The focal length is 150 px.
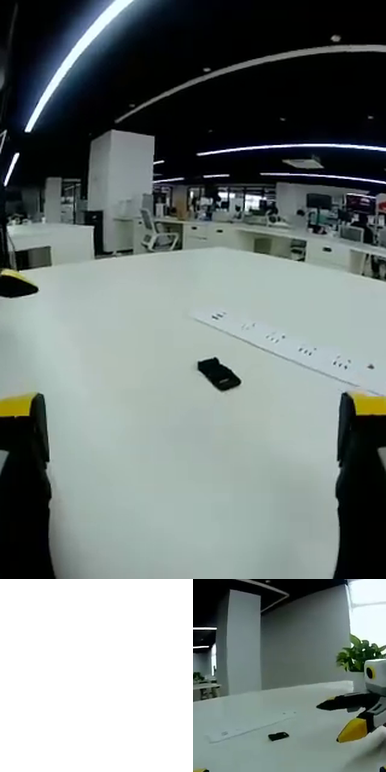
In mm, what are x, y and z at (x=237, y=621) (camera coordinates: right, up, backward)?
(-929, 1012, -2514)

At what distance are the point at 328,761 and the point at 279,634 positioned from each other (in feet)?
10.963

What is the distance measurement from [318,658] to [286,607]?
1467 mm

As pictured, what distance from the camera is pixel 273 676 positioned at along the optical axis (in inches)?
140.67

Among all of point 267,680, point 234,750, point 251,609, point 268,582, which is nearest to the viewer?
point 234,750

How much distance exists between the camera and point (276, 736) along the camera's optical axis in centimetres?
29.9

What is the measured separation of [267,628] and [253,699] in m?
3.203

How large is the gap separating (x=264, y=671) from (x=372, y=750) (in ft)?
12.003

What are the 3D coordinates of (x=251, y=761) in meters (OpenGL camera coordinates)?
(-0.062, -0.136, -0.209)

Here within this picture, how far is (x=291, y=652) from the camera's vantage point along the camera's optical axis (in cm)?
315.4

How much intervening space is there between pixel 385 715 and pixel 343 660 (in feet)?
2.605

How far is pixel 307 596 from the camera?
2777 mm

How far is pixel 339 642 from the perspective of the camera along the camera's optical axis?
2416mm

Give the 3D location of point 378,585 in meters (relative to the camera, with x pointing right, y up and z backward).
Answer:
(1.451, 1.595, -1.886)

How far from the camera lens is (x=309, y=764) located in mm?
199

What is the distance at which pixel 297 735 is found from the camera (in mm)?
306

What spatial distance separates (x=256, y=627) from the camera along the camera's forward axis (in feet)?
9.118

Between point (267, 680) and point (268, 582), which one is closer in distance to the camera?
point (268, 582)

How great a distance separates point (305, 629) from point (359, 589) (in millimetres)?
1325

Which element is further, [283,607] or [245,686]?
[283,607]

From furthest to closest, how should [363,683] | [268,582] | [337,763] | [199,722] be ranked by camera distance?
[268,582] → [363,683] → [199,722] → [337,763]

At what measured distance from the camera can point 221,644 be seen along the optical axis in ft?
8.444
